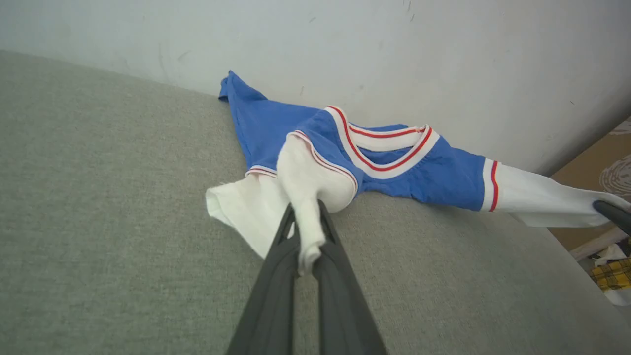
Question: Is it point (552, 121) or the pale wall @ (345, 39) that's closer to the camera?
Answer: The pale wall @ (345, 39).

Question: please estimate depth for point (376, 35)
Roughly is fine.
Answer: 18 inches.

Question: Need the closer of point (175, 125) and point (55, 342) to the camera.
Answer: Point (55, 342).

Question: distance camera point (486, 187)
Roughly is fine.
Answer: 11 inches.

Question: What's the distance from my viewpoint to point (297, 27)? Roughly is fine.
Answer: 17 inches.

